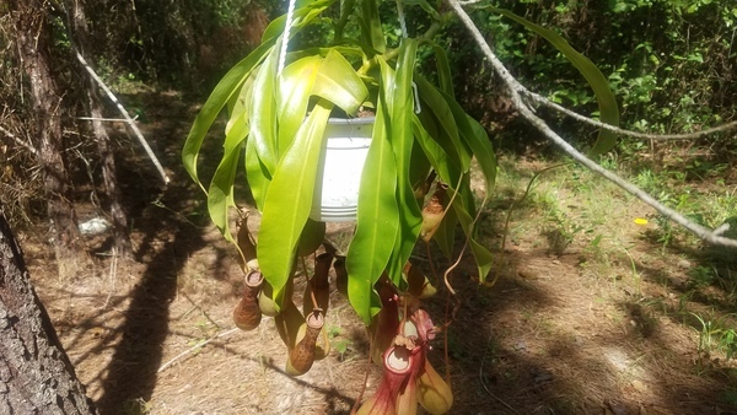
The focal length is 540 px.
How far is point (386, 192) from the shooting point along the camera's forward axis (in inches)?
31.2

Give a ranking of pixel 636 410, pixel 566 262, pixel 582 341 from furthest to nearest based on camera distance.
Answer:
1. pixel 566 262
2. pixel 582 341
3. pixel 636 410

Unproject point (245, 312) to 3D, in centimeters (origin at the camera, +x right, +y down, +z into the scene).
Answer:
(-23, 20, 100)

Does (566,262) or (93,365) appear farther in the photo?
(566,262)

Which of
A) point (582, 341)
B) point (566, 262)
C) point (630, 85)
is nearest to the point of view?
point (582, 341)

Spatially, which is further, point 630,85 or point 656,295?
point 630,85

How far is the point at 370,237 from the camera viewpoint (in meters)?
0.80

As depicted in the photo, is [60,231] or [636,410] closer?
[636,410]

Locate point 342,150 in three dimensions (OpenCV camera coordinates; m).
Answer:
(-0.04, -0.09, 0.88)

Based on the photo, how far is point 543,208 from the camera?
343 centimetres

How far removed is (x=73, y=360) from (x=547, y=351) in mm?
2071

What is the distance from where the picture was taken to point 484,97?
4.41 metres

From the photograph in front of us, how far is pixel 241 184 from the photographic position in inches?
154

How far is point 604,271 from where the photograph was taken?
9.30ft

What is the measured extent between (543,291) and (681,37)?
7.79 ft

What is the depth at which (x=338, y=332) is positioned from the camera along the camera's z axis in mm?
2502

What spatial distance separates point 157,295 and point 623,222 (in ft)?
8.90

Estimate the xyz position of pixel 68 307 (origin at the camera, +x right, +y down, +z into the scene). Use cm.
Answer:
(-148, 49, 265)

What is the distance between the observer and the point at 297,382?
224 cm

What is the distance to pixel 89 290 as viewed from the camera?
2.78m

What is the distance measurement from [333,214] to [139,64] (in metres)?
5.33

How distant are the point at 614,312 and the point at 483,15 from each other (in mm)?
1995

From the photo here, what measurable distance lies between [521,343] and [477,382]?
1.06ft
